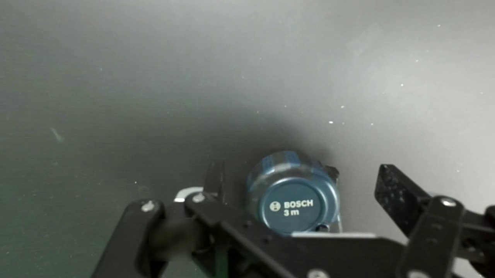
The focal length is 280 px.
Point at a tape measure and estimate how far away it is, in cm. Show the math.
Pixel: (292, 201)
Edge pixels: (247, 192), (337, 192)
Size in the image = 337 - 247 = 90 px
True size ~ 5.5 cm
Distance = focal length * true size / size in the image = 280 * 5.5 / 90 = 17.1 cm
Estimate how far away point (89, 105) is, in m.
0.20
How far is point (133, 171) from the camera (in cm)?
20.8
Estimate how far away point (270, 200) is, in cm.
17.4
